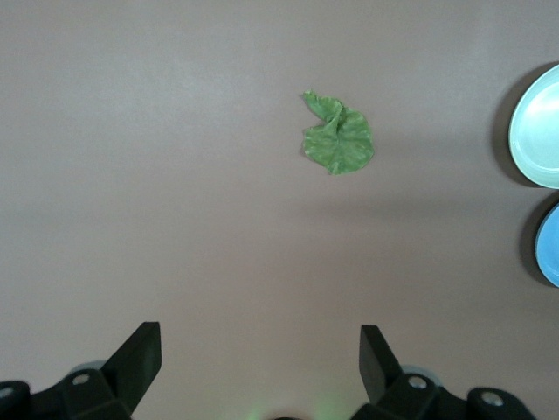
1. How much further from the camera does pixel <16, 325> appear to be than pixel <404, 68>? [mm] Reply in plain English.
Roughly 141 millimetres farther from the camera.
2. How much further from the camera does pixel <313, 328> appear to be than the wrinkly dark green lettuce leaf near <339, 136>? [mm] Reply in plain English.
Roughly 105 millimetres farther from the camera.
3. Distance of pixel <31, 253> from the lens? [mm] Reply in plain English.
627 millimetres or so.
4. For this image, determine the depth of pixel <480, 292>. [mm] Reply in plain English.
I'd say 627 millimetres.
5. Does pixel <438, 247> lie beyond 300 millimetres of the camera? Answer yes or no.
yes
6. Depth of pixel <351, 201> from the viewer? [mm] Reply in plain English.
About 587 millimetres from the camera.
